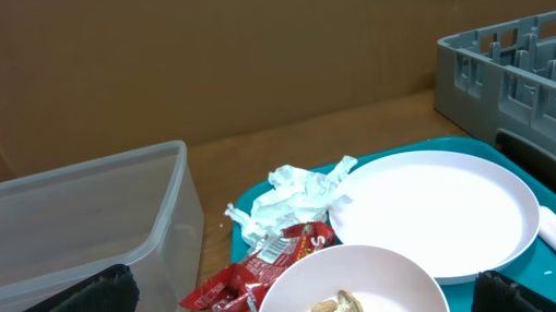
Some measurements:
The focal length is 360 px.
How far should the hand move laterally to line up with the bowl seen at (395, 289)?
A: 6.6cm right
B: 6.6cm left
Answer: A: 6.6cm right
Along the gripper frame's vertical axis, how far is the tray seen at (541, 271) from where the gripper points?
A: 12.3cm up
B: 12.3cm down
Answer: B: 12.3cm down
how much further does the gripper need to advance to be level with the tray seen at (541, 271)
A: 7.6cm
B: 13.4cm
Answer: B: 13.4cm
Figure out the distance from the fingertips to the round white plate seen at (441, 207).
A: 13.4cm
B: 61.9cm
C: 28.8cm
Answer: C: 28.8cm
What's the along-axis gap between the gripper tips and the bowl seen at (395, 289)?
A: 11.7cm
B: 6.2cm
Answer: A: 11.7cm
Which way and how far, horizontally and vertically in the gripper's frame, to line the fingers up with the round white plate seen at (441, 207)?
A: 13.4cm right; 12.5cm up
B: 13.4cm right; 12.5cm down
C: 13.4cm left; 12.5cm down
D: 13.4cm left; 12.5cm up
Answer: B: 13.4cm right; 12.5cm down
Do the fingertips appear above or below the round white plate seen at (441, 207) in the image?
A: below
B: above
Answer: A: below
